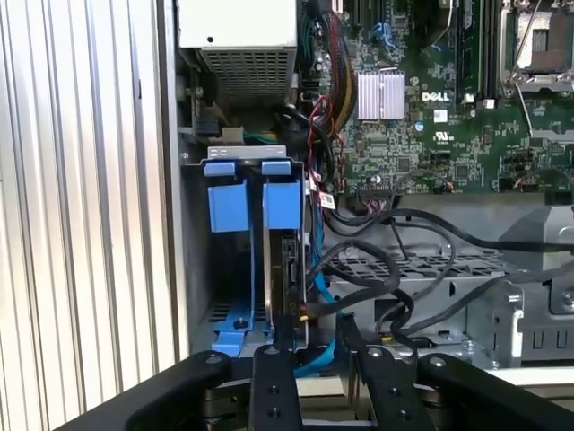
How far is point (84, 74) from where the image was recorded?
33.7 cm

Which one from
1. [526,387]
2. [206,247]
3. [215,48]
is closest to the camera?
[215,48]

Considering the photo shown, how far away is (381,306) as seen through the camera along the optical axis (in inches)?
10.58

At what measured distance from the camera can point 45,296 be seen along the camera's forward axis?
0.351m

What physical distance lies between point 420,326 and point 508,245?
11.0 cm

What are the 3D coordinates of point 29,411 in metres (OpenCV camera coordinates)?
(-0.264, 0.196, 0.360)

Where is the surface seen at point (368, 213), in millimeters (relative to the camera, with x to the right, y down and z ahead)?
(77, -7, 334)

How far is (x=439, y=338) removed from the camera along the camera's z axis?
0.266m

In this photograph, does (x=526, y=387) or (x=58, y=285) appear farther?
(x=58, y=285)

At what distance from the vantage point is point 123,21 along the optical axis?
33.6cm

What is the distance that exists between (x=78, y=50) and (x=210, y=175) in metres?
0.250

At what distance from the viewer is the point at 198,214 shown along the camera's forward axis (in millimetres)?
231

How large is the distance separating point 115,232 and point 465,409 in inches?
13.30

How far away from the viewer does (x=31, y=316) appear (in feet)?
1.157

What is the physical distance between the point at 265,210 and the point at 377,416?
0.447ft

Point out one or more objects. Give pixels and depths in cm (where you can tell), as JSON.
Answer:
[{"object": "cables", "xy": [447, 232]}, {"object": "disk", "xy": [292, 270], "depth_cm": 21.2}]

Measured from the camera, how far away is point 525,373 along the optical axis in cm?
20.5

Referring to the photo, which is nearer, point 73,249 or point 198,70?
point 198,70
